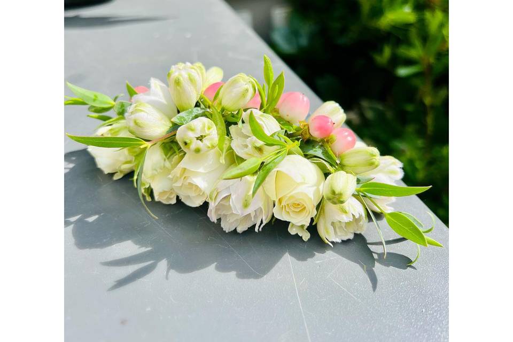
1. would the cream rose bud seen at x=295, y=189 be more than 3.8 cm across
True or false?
False
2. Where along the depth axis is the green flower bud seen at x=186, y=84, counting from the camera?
28.0 cm
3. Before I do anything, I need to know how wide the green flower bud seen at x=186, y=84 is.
1.5 cm
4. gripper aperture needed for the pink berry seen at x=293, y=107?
1.3 cm
